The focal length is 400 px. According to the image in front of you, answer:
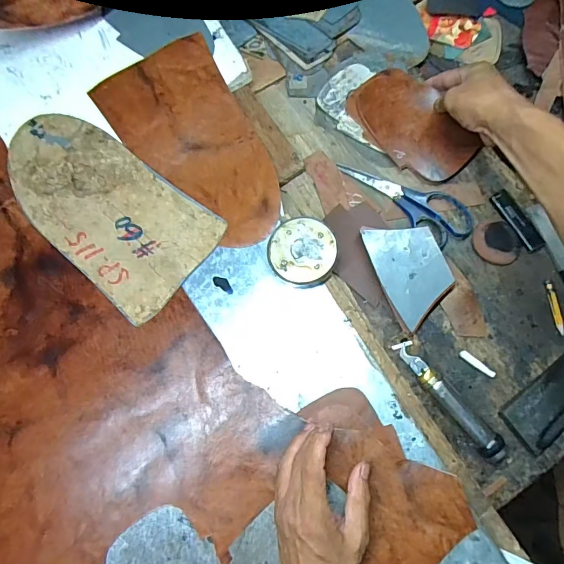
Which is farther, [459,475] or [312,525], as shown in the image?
[459,475]

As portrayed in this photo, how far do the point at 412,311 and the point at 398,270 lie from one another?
1.90 inches

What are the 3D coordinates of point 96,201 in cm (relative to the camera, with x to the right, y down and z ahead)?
(-22.5, -9.7, 48.5)

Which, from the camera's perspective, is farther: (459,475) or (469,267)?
(469,267)

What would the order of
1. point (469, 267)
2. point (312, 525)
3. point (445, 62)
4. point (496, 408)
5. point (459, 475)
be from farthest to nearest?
point (445, 62) → point (469, 267) → point (496, 408) → point (459, 475) → point (312, 525)

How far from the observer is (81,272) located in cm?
47.2

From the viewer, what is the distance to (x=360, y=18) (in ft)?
1.826

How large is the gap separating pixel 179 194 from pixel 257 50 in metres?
0.245

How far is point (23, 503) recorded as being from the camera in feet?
1.358

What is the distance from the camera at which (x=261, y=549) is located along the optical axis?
0.392 m

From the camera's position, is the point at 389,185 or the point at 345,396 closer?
the point at 345,396

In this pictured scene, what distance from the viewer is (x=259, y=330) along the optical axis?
0.452m

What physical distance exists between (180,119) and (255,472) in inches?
16.45

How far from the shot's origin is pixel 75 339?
452 mm

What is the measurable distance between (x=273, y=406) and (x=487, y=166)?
1.299 feet

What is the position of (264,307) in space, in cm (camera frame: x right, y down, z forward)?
(-2.0, 2.9, 45.6)

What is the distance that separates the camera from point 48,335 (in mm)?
453

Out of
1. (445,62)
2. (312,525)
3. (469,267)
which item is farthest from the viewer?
(445,62)

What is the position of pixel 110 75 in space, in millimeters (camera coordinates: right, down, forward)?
(-220, -264, 513)

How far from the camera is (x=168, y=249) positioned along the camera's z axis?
1.549 ft

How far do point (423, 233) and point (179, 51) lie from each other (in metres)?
0.382

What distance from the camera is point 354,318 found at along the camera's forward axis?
1.463 feet

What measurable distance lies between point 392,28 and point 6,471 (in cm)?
71.6
